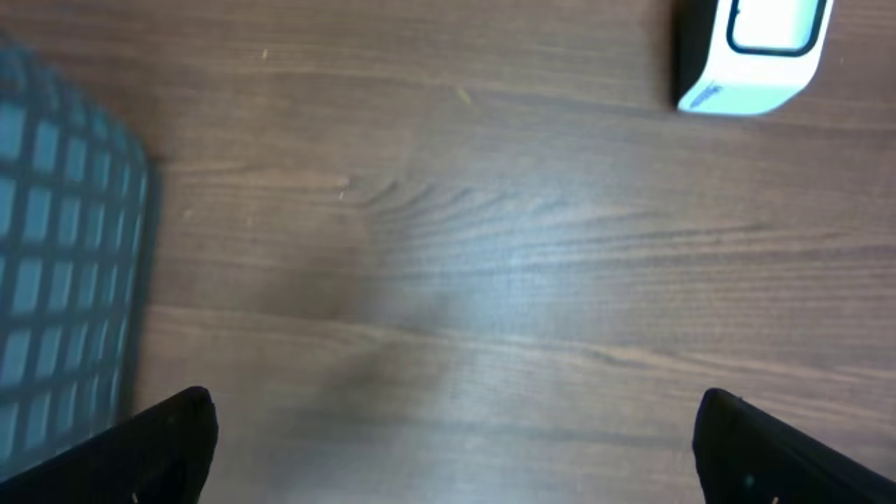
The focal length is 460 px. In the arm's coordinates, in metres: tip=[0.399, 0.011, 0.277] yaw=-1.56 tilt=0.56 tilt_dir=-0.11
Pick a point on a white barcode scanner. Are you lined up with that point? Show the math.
White barcode scanner: at (751, 41)
Where the gripper would land: (422, 328)
Error right in the picture ≈ 0.246 m
Error up in the picture ≈ 0.225 m
Picture right, in the arm's axes = (cos(yaw), sin(yaw)) = (cos(-1.56), sin(-1.56)) = (0.011, -1.000)
Picture up, in the arm's axes = (-sin(yaw), cos(yaw)) = (1.000, 0.011)
Move = error right × picture right + error up × picture up = 0.246 × (0.011, -1.000) + 0.225 × (1.000, 0.011) = (0.228, -0.244) m
Goal = tip + move = (0.399, 0.011) + (0.228, -0.244) = (0.627, -0.233) m
Length of the move = √(0.228² + (-0.244)²) = 0.334 m
Lined up (within 0.02 m)? 0.334 ≥ 0.02, so no
